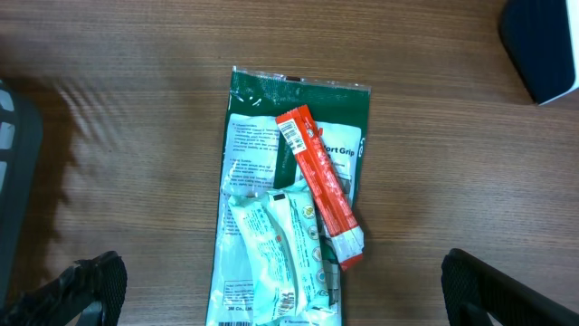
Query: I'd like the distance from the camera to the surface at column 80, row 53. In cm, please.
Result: It's 28.9 cm away.
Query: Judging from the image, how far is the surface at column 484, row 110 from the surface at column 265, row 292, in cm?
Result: Approximately 29.3 cm.
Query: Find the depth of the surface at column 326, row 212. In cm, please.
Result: Estimated at 26.9 cm.
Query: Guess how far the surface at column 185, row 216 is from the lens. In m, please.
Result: Looks like 0.290 m.
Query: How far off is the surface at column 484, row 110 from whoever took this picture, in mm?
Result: I'd estimate 315 mm.
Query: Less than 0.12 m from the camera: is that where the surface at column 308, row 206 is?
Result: no
